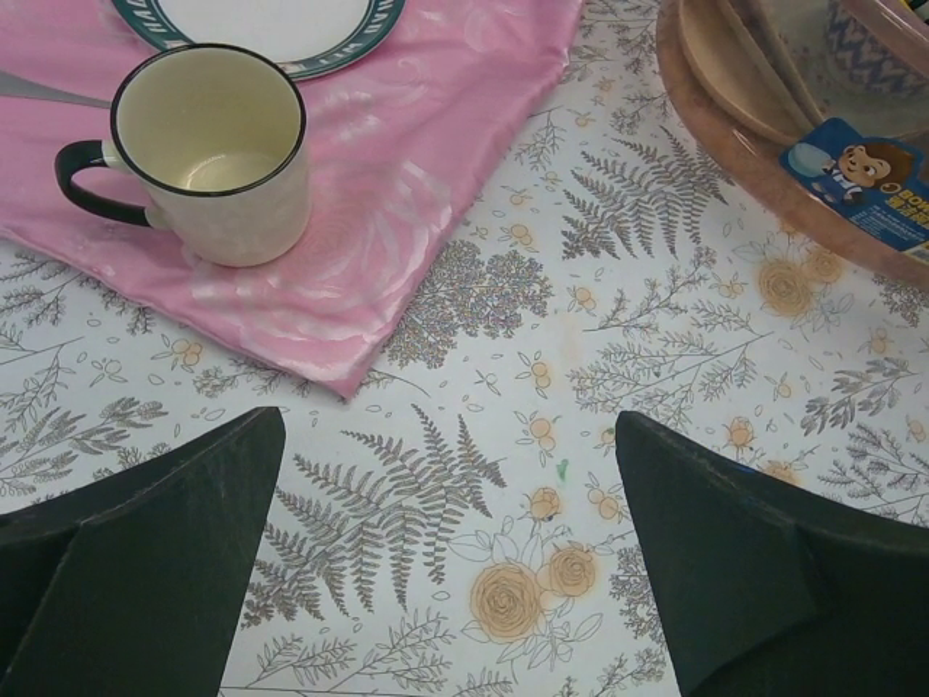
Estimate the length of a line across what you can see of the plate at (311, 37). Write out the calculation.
Real span ≈ 15.0 cm
Edges: (144, 39), (382, 39)
Span in pixels = 382 - 144 = 238 px
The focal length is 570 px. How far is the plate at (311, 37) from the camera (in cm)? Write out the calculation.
Depth = focal length * real span / span in pixels = 570 * 15.0 / 238 = 35.9 cm
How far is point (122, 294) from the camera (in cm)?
31.3
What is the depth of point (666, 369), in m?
0.367
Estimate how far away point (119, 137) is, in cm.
26.1
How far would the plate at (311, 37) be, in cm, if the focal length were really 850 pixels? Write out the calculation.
Depth = focal length * real span / span in pixels = 850 * 15.0 / 238 = 53.6 cm
